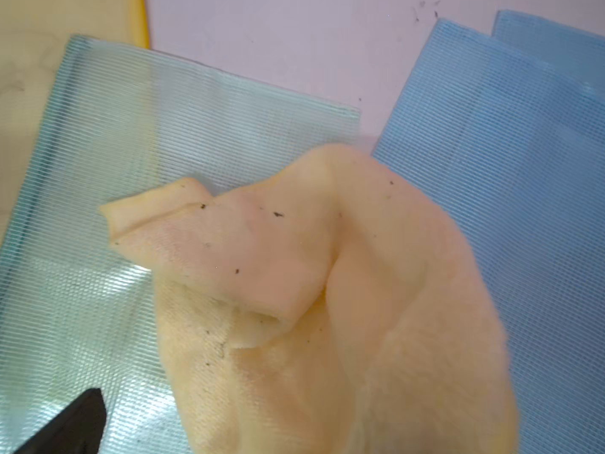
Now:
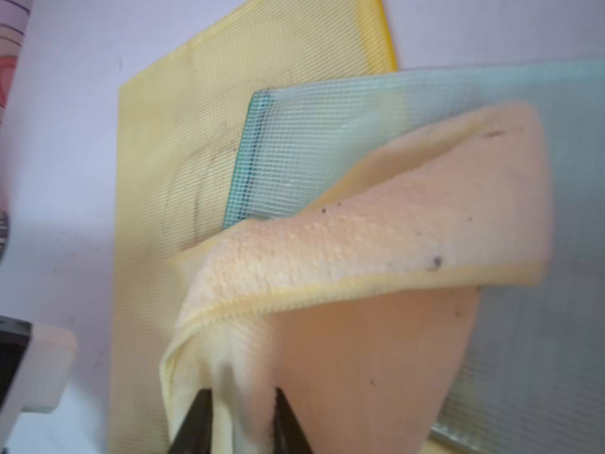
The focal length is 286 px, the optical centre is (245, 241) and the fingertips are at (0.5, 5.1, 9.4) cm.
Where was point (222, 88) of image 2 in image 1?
[9, 26]
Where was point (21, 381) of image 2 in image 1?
out of view
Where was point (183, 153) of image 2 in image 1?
out of view
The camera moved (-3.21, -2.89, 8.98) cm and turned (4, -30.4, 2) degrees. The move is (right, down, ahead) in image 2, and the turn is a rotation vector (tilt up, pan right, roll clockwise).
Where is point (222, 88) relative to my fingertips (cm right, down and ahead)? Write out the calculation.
Same point in image 1: (9, 26)
Lens distortion: small
With the camera's turn undone = (9, 26) rotated by (-4, 30.4, -2) degrees = (199, 102)
Parallax in x = 199 − 222 = -23 px
Pixels from centre = 199 − 245 = -46 px
Depth = (focal length × move right − pixels from centre × move ahead) / parallax = (286 × (-3.21) − (-46) × 8.98) / (-23) = (-918.06 − (-413.08)) / (-23) = -504.98 / (-23) = 22.0 cm
Right of the camera ≈ -1.8 cm
Down from the camera ≈ -11.0 cm
From the fingertips = (right, down, depth) − fingertips = (-1.8, -11.0, 22.0) − (0.5, 5.1, 9.4) = (-2.3, -16.1, 12.6) cm
Would closing now pinch that exact spot? no
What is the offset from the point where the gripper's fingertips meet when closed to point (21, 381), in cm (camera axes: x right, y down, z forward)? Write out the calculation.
Same point in image 1: out of view, so can't triangulate
Depth ≈ 12.7 cm
Right of the camera ≈ -10.0 cm
Down from the camera ≈ 5.8 cm
From the fingertips = (right, down, depth) − fingertips = (-10.0, 5.8, 12.7) − (0.5, 5.1, 9.4) = (-10.5, 0.7, 3.3) cm
Would closing now pinch that exact spot? no
